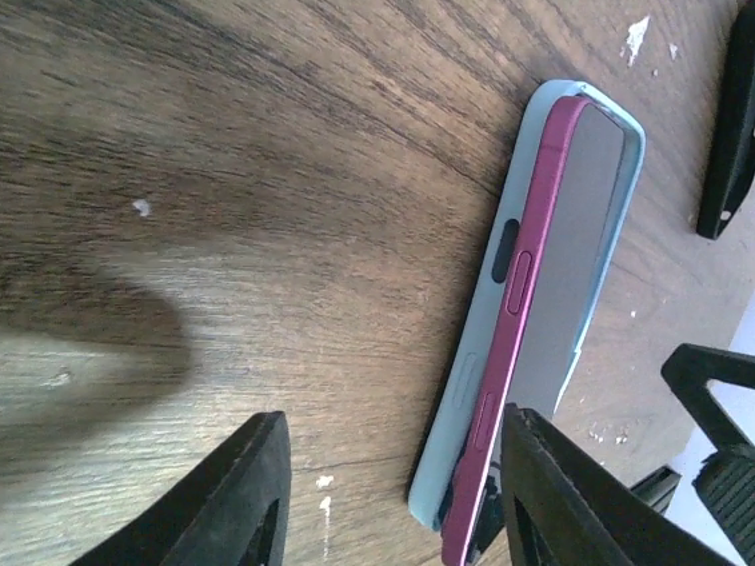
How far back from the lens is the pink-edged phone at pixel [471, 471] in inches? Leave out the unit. 6
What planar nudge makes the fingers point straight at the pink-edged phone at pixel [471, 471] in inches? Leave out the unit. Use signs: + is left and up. [-1, -2]
